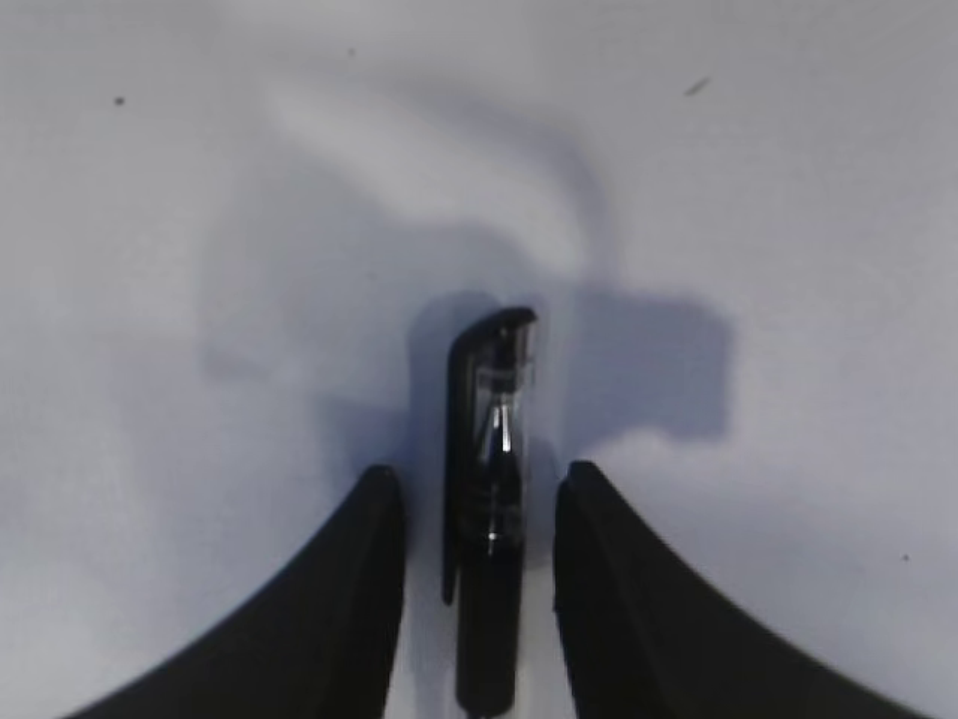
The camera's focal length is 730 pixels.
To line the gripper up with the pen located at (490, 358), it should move 0.2 cm right and 2.3 cm up.
